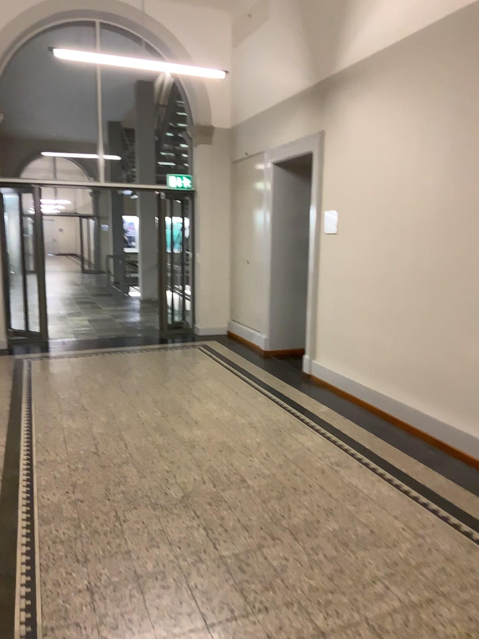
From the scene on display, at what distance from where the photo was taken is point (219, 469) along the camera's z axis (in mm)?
3469

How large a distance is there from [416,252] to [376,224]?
57cm

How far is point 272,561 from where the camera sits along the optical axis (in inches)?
98.0

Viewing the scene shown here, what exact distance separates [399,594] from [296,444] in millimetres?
1666

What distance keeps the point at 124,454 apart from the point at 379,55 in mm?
3735

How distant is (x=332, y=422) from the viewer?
4359 millimetres

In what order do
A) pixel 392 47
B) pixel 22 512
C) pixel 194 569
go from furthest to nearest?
1. pixel 392 47
2. pixel 22 512
3. pixel 194 569

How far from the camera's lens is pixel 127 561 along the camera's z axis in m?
2.47

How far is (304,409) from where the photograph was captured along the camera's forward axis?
15.3ft

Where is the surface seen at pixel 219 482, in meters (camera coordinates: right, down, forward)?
(-0.12, 1.05, 3.29)

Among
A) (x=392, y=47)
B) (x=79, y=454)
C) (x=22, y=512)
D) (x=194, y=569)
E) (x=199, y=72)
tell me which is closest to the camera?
(x=194, y=569)

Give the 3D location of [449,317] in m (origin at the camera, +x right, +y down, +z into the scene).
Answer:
(1.48, 0.03, 3.74)

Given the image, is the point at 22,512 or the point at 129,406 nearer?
the point at 22,512

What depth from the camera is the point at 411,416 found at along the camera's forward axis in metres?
4.16

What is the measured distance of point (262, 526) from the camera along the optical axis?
2791 millimetres

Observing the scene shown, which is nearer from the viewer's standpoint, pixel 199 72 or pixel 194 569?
pixel 194 569

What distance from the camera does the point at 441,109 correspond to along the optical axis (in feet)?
12.3

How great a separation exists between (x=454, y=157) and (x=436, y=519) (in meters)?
2.34

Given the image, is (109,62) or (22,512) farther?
(109,62)

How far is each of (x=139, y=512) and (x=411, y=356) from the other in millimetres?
2382

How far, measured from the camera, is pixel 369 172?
4574 mm

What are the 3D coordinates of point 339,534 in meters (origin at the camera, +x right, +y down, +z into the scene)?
(0.52, 1.14, 2.73)

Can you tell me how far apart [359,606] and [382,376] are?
100 inches
